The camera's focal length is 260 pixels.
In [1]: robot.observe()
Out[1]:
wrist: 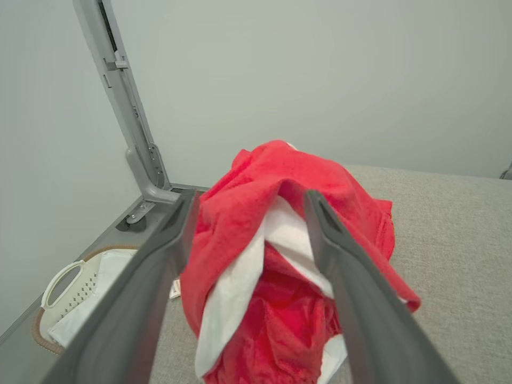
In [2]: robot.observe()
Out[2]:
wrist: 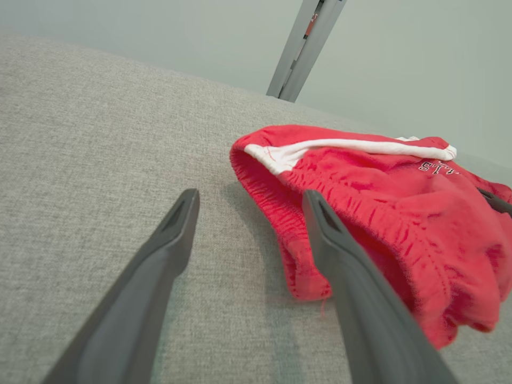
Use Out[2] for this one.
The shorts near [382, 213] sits 11.3 cm from the camera.
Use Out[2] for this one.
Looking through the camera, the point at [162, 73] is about 24.7 cm away.
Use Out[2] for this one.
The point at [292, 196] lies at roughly 13.1 cm from the camera.
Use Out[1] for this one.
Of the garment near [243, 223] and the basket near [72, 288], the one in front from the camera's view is the garment.
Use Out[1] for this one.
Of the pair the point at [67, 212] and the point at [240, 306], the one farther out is the point at [67, 212].
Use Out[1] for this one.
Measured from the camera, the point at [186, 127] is 79.0 cm away.
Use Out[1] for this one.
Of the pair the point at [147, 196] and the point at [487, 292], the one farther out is the point at [147, 196].
